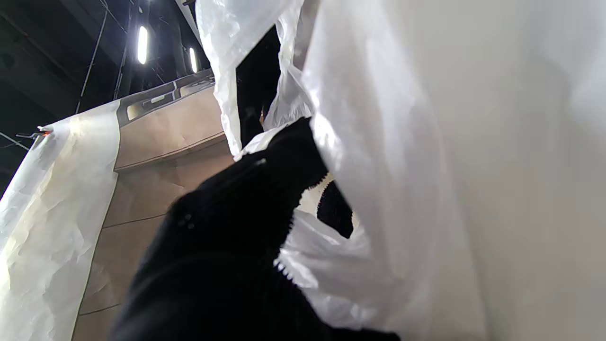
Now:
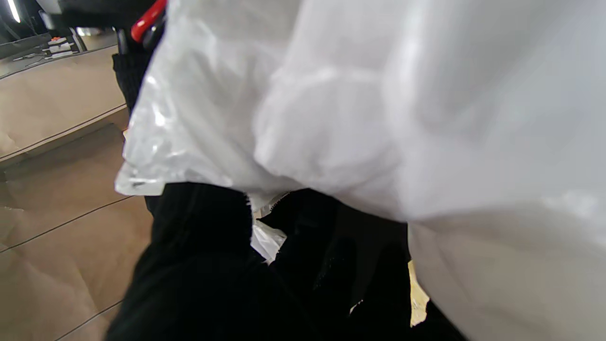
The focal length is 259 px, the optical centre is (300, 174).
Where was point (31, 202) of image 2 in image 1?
[186, 184]
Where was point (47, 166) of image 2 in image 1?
[200, 160]
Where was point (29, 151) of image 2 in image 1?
[191, 149]
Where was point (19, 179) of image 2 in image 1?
[182, 168]
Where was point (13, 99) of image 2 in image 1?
[187, 114]
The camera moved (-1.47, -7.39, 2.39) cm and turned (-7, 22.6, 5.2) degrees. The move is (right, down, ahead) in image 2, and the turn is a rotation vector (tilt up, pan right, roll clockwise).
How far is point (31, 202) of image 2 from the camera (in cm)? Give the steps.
Match in image 1: (186, 184)
Lens distortion: small
Without the rotation = (186, 184) rotated by (7, -22.6, -5.2) degrees = (29, 169)
Disparity in y = 169 - 202 = -33 px
Pixels from centre = 169 - 174 = -5 px
Depth = (focal length * move down - pixels from centre * move ahead) / disparity = (259 * (-7.39) - (-5) * 2.39) / (-33) = (-1914.01 - (-11.95)) / (-33) = -1902.06 / (-33) = 57.6 cm
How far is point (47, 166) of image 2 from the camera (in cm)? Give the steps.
Match in image 1: (200, 160)
Lens distortion: small
Without the rotation = (200, 160) rotated by (7, -22.6, -5.2) degrees = (47, 136)
Disparity in y = 136 - 166 = -30 px
Pixels from centre = 136 - 174 = -38 px
Depth = (focal length * move down - pixels from centre * move ahead) / disparity = (259 * (-7.39) - (-38) * 2.39) / (-30) = (-1914.01 - (-90.82)) / (-30) = -1823.19 / (-30) = 60.8 cm
